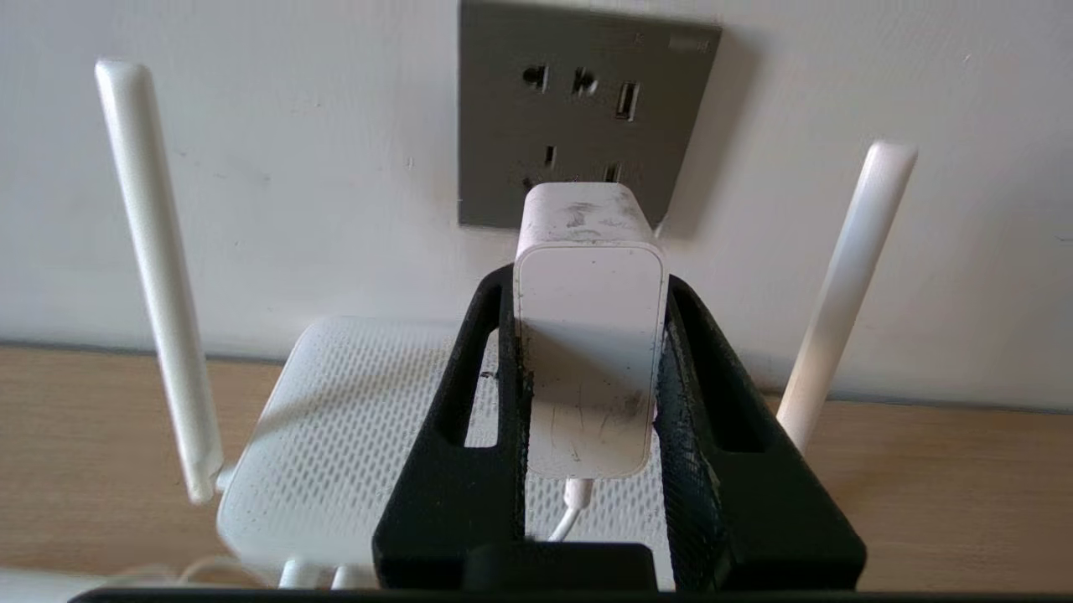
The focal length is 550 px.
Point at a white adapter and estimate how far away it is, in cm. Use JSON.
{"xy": [590, 266], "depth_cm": 10.6}
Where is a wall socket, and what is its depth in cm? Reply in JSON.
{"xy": [583, 80], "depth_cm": 19.9}
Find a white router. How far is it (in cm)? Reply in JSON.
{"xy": [307, 484], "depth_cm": 22.2}
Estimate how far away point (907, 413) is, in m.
0.298
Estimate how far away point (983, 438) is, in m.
0.288
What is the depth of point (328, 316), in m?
0.282
